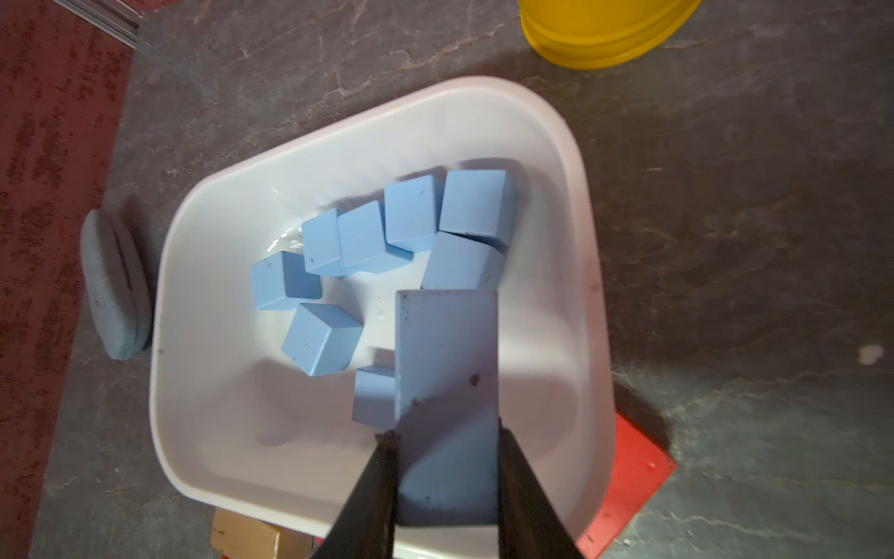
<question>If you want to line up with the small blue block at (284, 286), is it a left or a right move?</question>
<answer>Left, as far as I can tell.</answer>
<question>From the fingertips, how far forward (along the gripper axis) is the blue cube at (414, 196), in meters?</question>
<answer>0.099 meters in the pointing direction.</answer>
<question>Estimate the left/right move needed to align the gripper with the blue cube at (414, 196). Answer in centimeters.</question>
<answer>Approximately 1.5 centimeters to the left.</answer>
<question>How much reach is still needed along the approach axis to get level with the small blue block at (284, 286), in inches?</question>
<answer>Around 4.3 inches to go.</answer>
